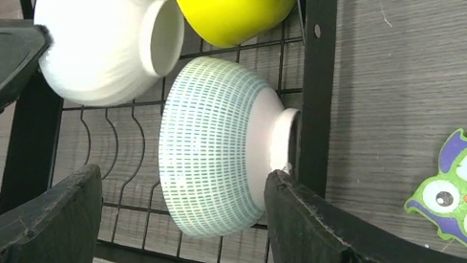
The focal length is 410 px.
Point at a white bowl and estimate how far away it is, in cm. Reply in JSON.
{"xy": [107, 9], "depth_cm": 24.8}
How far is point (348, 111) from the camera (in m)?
0.275
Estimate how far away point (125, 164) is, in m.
0.393
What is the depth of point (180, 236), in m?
0.340
